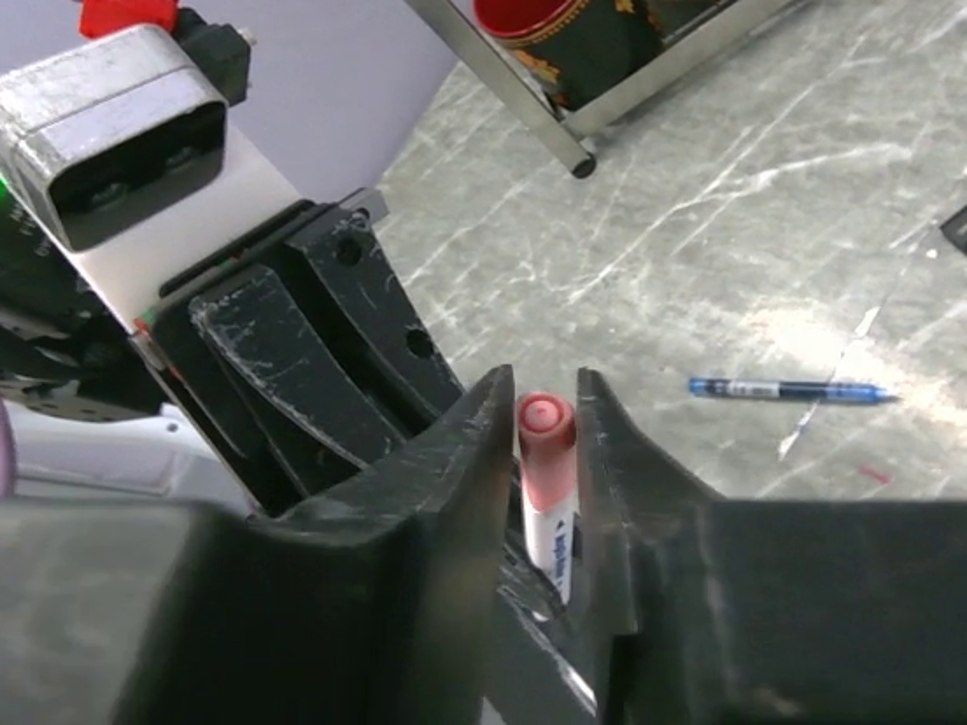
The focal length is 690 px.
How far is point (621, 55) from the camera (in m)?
0.50
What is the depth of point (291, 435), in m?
0.19
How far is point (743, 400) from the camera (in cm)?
42.2
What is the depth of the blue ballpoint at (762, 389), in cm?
39.9
